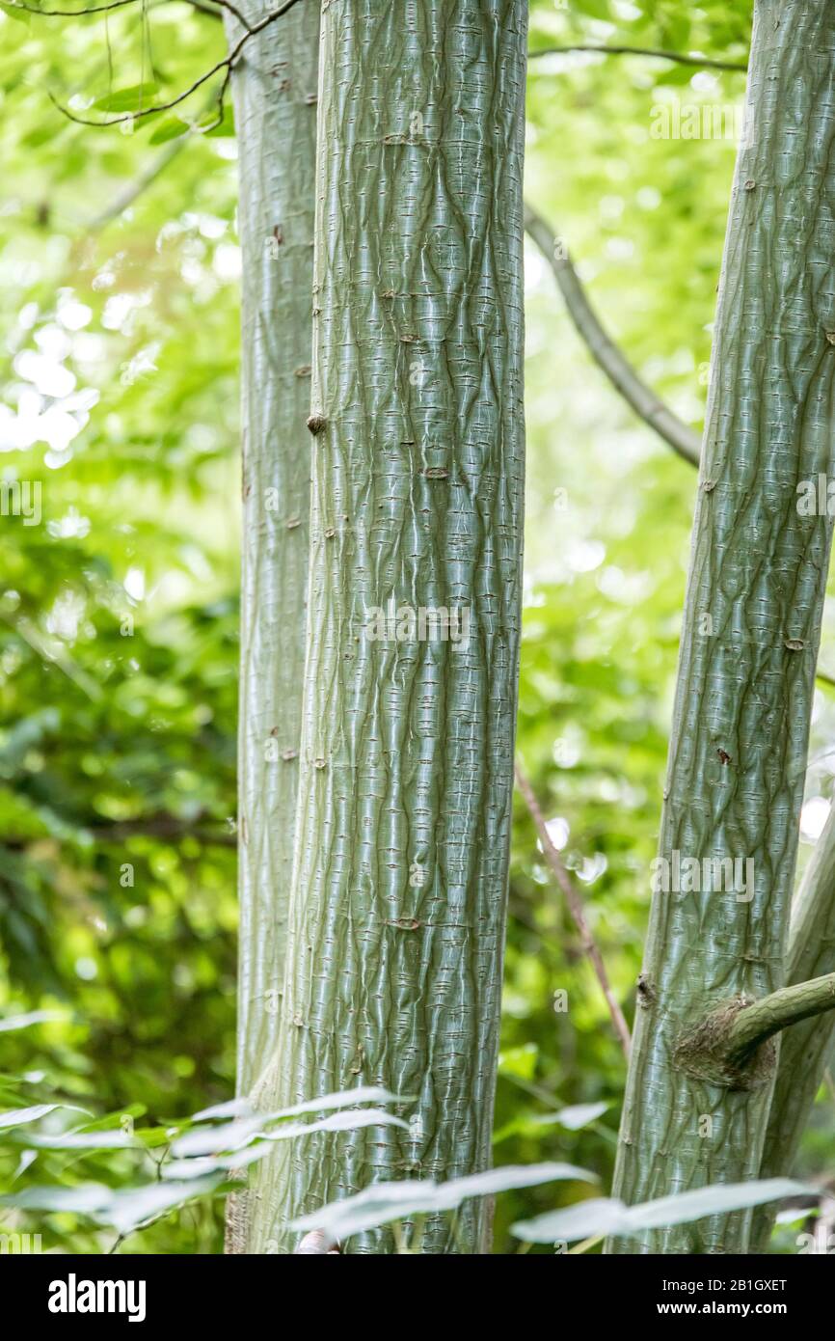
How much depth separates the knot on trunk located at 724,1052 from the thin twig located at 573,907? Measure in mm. 173
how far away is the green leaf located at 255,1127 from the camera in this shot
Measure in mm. 712
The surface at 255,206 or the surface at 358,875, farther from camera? surface at 255,206
